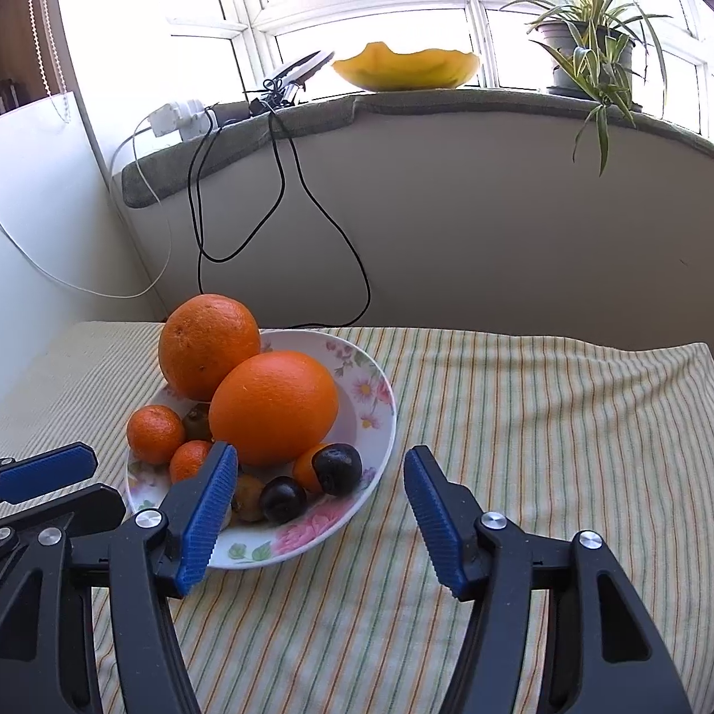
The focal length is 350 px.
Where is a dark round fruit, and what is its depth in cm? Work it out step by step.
Location: (338, 465)
Edge pixels: (314, 470), (361, 470)
Size in the image = 361 − 314 = 47 px
Physical size ≈ 2.2 cm
Distance from the camera = focal length × physical size ÷ size in the image = 350 × 2.2 ÷ 47 = 16.4 cm
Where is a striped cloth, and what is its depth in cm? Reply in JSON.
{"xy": [338, 641], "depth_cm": 12.6}
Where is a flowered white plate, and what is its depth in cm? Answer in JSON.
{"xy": [367, 414], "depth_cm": 19.9}
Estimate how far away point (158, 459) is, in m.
0.19
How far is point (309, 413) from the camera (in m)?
0.18
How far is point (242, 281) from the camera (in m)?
0.54
